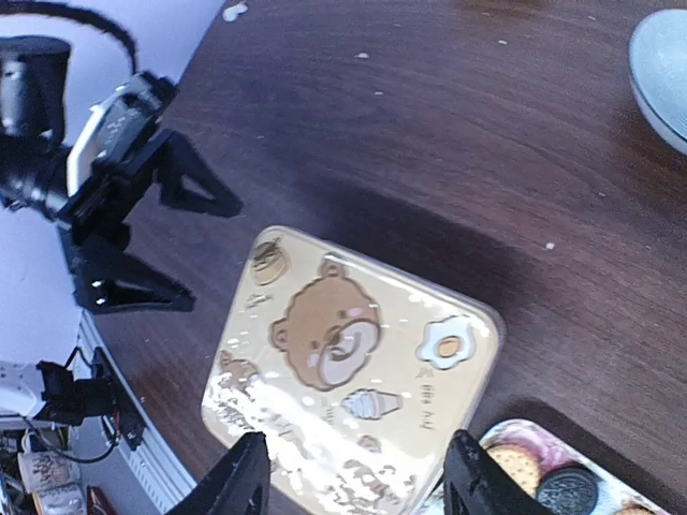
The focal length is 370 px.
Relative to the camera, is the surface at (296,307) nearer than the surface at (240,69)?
Yes.
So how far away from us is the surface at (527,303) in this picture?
22.7 centimeters.
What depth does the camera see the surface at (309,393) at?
22.8 centimeters.
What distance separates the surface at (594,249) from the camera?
20.7 centimeters.
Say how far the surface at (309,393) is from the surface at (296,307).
5.9 centimeters.
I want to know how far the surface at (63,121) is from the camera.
19.5 centimeters.
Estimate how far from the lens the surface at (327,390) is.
22.2 centimeters.
